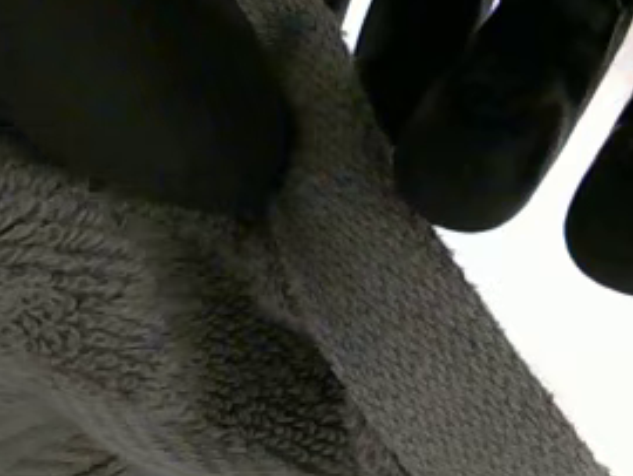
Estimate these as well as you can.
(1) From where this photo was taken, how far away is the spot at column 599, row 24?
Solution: Depth: 12 cm.
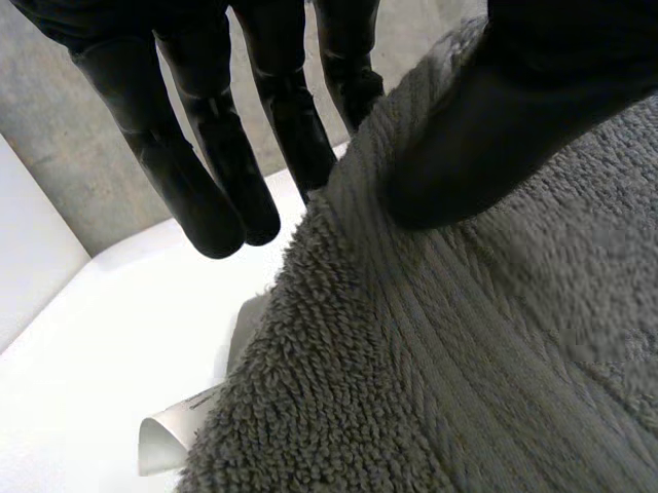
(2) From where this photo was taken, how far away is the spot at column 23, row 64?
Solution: Depth: 48 cm.
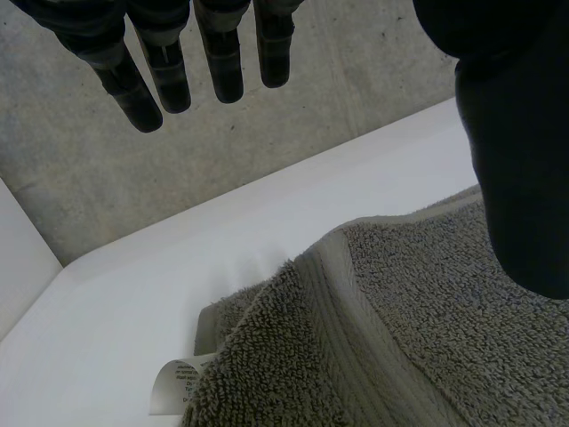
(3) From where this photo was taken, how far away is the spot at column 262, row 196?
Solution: Depth: 53 cm.
